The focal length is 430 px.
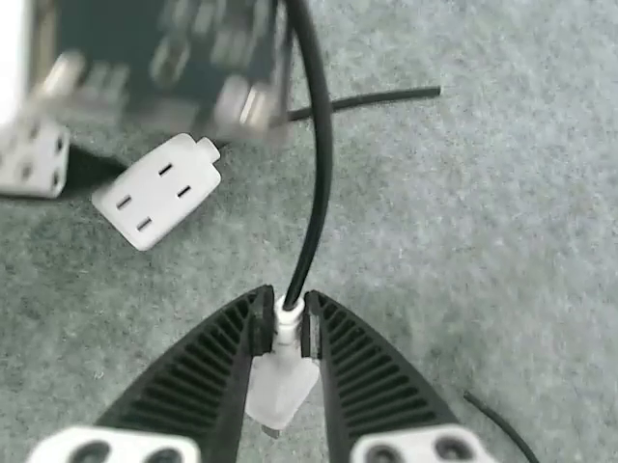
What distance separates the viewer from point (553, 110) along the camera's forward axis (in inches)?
10.37

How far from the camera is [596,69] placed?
0.274 m

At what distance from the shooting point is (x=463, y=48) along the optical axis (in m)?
0.253

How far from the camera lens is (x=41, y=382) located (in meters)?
0.190

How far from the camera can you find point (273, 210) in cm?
21.9

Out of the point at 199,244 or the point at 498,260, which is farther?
the point at 498,260

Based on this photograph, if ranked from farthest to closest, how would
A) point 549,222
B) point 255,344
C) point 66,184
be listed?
point 549,222
point 66,184
point 255,344

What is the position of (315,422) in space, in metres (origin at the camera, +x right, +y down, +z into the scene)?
(-0.002, 0.094, 0.217)

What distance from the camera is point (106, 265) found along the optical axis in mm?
199

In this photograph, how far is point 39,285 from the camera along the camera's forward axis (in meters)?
0.192

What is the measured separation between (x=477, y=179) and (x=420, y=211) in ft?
0.132

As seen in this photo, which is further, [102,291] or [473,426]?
[473,426]

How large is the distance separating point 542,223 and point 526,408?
10.6 centimetres

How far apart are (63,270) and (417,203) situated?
17.6cm

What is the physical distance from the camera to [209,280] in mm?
209

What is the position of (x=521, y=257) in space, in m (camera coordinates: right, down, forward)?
(0.116, 0.014, 0.251)

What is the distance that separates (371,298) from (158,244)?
10.9 cm
